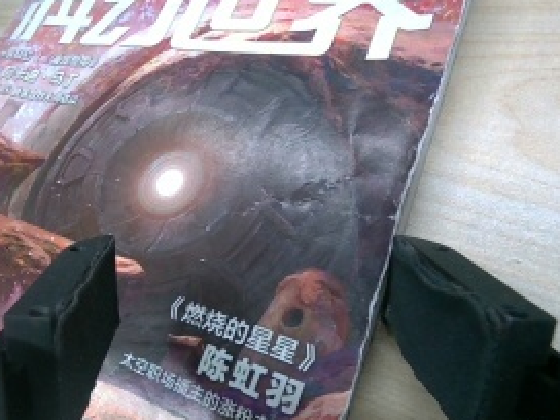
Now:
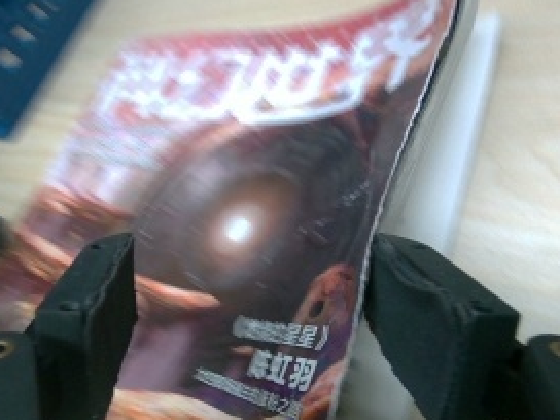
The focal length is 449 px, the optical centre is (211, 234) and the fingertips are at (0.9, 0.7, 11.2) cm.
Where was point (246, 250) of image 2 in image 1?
[178, 209]
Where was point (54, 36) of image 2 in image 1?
out of view
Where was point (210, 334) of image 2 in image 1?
[134, 309]
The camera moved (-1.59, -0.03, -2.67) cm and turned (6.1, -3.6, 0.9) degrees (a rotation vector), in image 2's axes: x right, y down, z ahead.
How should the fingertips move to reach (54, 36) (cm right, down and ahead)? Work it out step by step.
Same point in image 1: out of view, so can't triangulate
Depth ≈ 28.4 cm
Right of the camera ≈ -10.0 cm
Down from the camera ≈ -12.7 cm
Offset = (right, down, depth) - fingertips = (-10.0, -12.7, 28.4) - (0.9, 0.7, 11.2) = (-10.9, -13.4, 17.2) cm
Would the fingertips close on that exact spot? no
